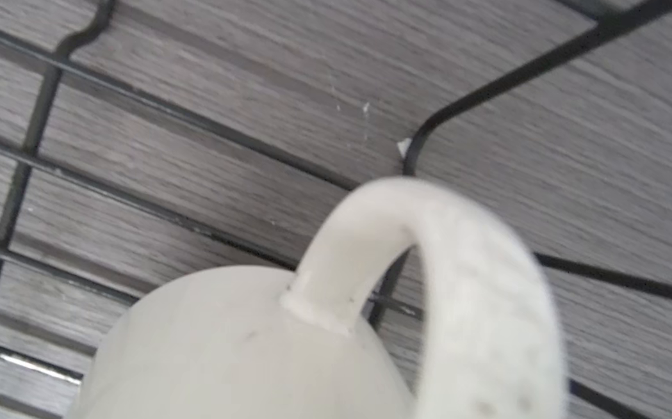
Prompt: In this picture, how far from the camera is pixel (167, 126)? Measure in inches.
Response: 5.2 in.

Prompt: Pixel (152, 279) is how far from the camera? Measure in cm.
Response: 13.2 cm.

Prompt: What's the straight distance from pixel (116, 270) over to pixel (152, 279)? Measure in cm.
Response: 1.2 cm.

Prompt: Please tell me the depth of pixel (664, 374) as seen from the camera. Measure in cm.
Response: 19.3 cm.

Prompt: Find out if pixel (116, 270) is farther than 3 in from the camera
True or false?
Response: True.

